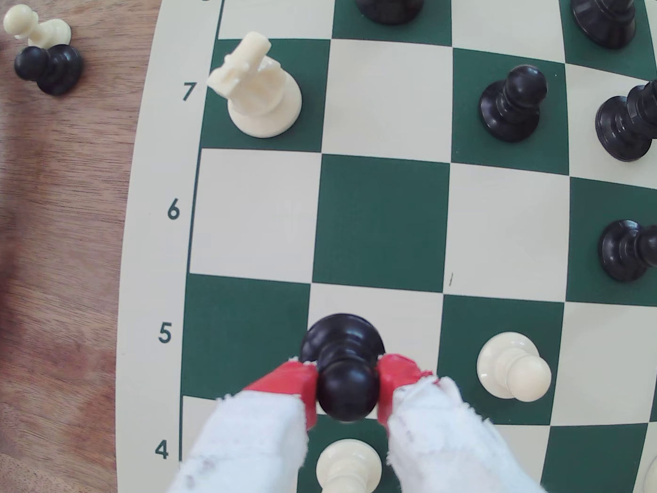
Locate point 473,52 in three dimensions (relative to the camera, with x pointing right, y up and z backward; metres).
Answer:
(0.044, 0.060, -0.164)

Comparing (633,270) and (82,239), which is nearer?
(633,270)

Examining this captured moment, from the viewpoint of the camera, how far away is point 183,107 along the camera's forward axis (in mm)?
171

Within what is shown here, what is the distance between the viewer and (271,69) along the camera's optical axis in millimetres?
147

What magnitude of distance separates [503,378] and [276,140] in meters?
0.09

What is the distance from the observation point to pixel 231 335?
0.539 ft

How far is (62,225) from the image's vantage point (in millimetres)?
173

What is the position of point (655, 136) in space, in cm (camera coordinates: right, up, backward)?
(9.1, 3.1, -13.5)

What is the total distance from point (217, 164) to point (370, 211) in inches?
1.85

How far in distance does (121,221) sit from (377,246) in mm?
79

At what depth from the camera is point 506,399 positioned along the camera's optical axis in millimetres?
156

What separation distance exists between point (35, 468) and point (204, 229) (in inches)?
4.24

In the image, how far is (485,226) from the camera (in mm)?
160

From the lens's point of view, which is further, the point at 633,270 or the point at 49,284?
the point at 49,284

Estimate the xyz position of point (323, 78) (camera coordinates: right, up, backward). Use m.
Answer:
(-0.001, 0.050, -0.168)

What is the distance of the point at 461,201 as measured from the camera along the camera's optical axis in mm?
161

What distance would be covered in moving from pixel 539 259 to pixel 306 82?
86 mm

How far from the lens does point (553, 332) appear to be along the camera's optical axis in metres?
0.16

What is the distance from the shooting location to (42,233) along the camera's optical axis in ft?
0.57

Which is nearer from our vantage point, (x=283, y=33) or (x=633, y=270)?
(x=633, y=270)

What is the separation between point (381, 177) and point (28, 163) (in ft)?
0.40
